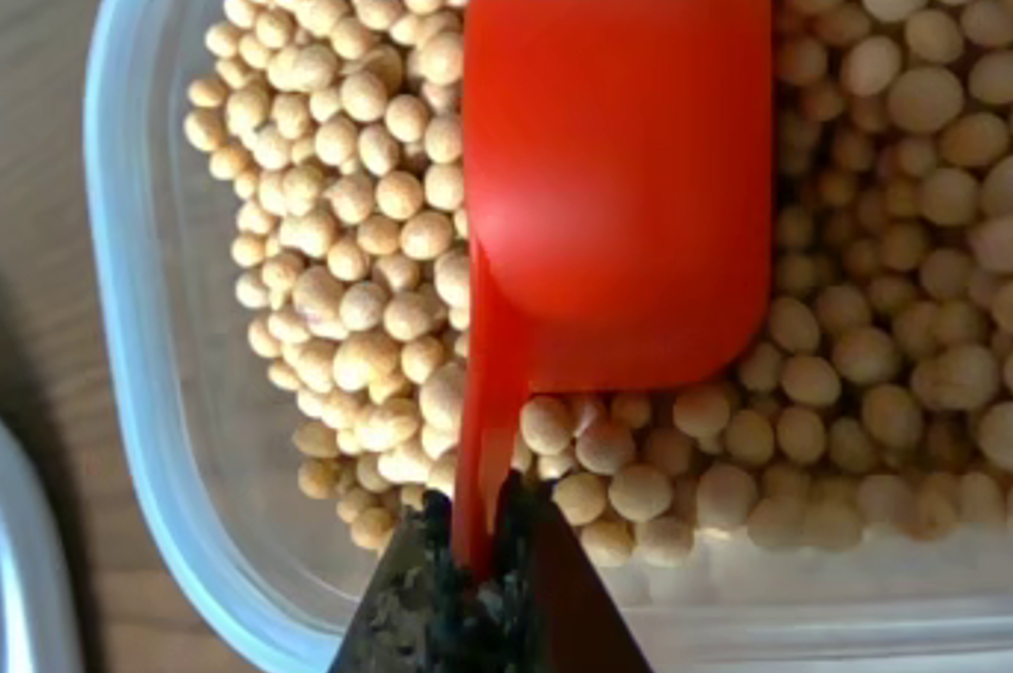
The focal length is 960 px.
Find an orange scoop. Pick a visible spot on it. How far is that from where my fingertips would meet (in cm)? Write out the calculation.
Where the fingertips would meet: at (452, 598), depth ≈ 9.5 cm
Orange scoop: at (618, 39), depth ≈ 9.7 cm
Ahead = object depth - fingertip depth = 9.7 - 9.5 = 0.2 cm
Right of the fingertips ≈ 1.7 cm
Down from the fingertips ≈ -5.6 cm
Total distance = √(ahead² + right² + down²) = √(0.2² + 1.7² + (-5.6)²) = 5.9 cm
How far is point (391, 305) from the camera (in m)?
0.133
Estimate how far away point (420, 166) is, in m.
0.133
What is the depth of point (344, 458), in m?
0.137
